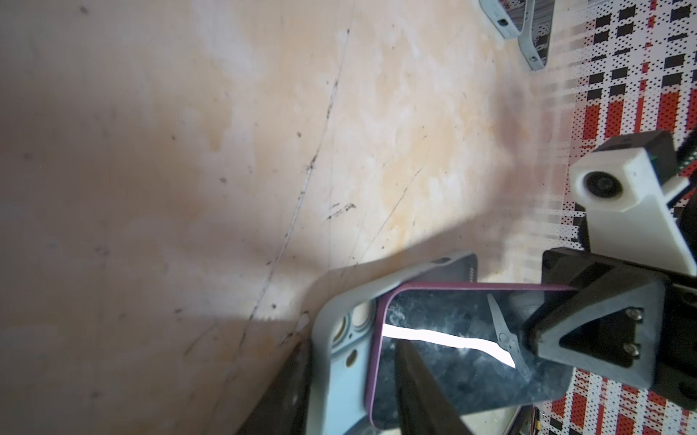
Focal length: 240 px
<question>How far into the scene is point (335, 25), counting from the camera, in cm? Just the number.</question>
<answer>9.4</answer>
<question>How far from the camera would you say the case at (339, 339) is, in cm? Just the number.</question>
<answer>10.3</answer>
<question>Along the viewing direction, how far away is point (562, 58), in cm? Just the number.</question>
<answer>37.1</answer>
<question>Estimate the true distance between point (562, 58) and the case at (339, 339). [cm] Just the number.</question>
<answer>49.8</answer>
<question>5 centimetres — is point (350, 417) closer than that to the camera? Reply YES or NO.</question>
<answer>NO</answer>
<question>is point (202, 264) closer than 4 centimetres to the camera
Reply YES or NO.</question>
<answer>NO</answer>
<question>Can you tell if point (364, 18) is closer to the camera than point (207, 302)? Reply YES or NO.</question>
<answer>NO</answer>
